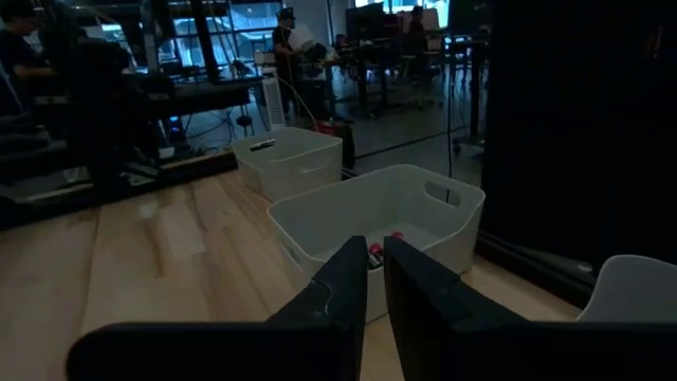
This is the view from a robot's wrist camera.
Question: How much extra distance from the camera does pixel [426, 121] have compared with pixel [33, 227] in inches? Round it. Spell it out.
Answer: One hundred forty inches

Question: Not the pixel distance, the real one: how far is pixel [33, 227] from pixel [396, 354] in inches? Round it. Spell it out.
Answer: Twenty-five inches

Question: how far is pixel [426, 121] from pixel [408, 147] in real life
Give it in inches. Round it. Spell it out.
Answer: Thirty-five inches

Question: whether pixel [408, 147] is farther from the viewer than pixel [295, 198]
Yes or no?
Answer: Yes

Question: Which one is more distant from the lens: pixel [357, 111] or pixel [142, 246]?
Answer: Pixel [357, 111]

